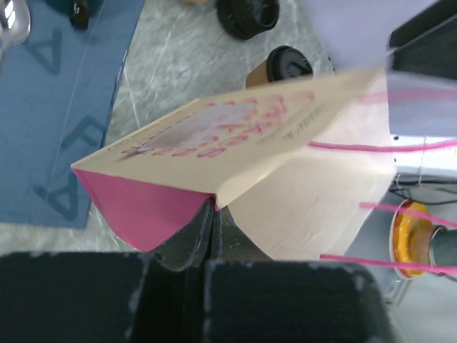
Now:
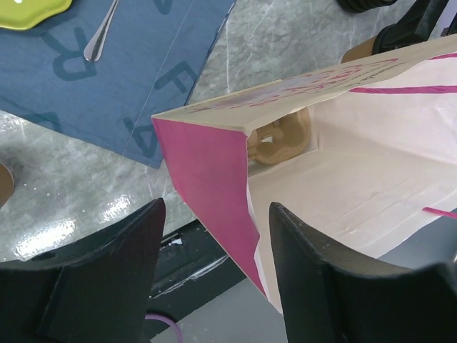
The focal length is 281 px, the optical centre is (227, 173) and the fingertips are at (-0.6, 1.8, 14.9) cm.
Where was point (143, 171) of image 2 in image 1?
[68, 236]
